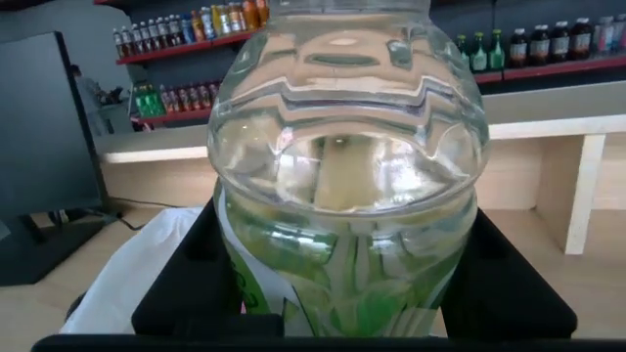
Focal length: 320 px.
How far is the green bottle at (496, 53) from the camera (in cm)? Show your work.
Actual size: about 18.0 cm
Edge pixels: (496, 29), (496, 69)
Apparent size = 69 - 29 = 40 px
Distance from the camera = focal length * actual size / apparent size = 320 * 18.0 / 40 = 144.0 cm
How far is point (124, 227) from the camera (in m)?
0.657
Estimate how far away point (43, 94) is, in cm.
49.7
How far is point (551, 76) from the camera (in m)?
1.440
